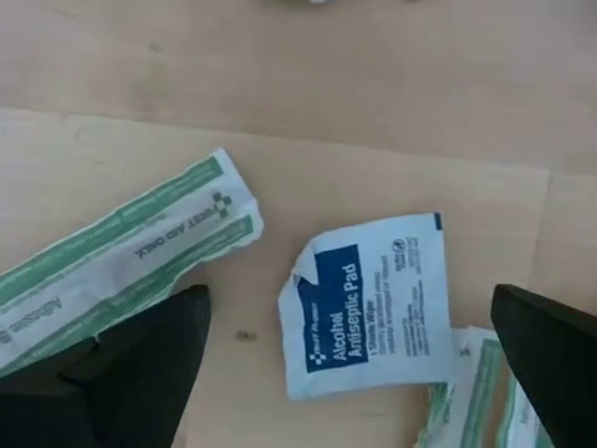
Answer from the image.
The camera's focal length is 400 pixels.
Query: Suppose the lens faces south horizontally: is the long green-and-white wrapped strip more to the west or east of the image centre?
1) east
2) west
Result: 1
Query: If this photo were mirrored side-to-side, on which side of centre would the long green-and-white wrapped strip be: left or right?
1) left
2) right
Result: 2
